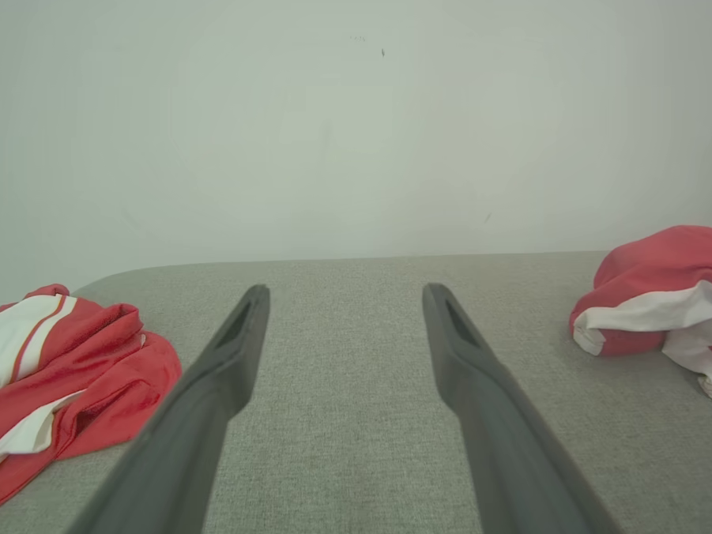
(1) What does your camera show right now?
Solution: Two gripper fingers reach over a grey fabric-like surface with crumpled red and white cloth on the left and right, and a pale wall behind.
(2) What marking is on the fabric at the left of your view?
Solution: White bands with a thin red stripe
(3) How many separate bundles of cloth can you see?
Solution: Two
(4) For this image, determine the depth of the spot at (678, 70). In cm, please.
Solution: Roughly 57.6 cm
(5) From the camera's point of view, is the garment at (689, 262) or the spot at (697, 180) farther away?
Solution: The spot at (697, 180)
